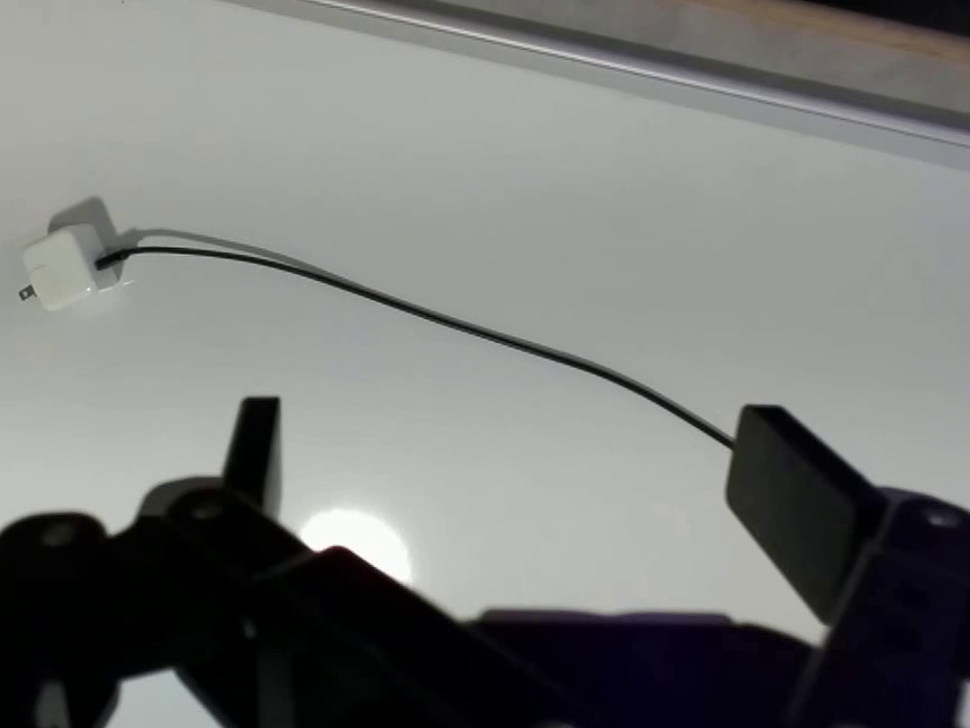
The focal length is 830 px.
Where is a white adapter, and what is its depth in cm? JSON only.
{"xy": [60, 256], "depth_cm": 52.1}
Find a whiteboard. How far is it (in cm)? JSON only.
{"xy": [764, 264], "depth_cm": 43.5}
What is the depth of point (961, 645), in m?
0.085
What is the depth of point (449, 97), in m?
0.460
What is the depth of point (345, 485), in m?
0.530
